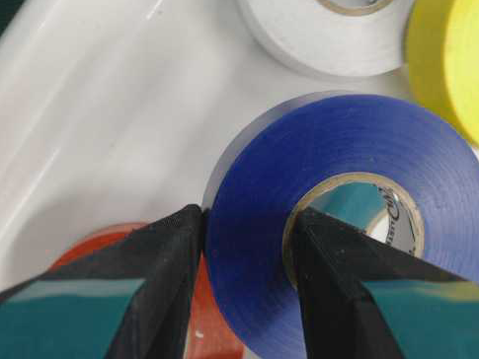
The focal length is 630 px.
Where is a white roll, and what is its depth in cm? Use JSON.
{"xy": [330, 20], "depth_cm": 20.8}
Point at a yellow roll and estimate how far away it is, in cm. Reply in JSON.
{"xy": [466, 4], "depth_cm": 19.5}
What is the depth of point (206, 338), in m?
0.211
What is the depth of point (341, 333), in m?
0.101
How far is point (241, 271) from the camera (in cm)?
14.4
